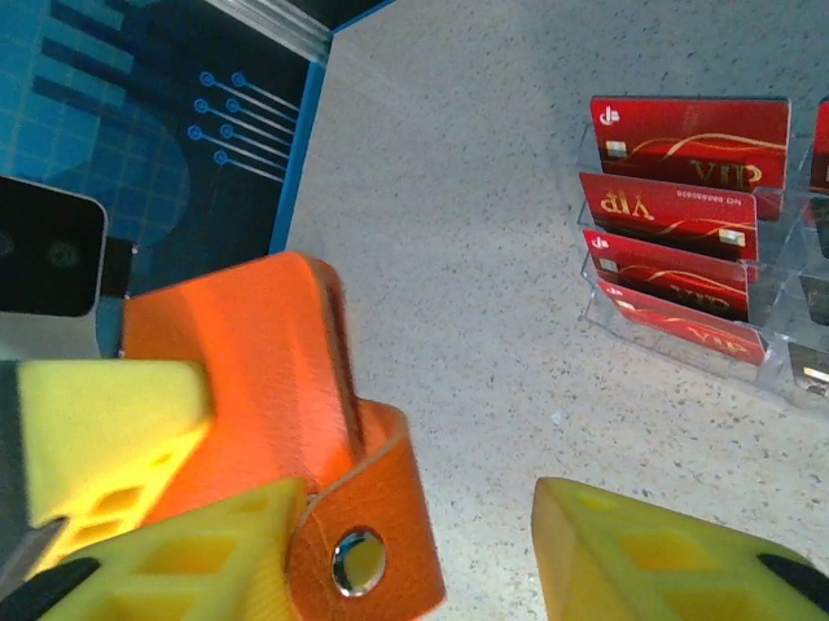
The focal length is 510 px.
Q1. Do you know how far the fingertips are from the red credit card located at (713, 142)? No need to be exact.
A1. 0.20 meters

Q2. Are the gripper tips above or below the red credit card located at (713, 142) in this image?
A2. below

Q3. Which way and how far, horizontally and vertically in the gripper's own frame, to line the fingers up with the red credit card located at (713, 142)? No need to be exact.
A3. right 0.12 meters, then up 0.04 meters

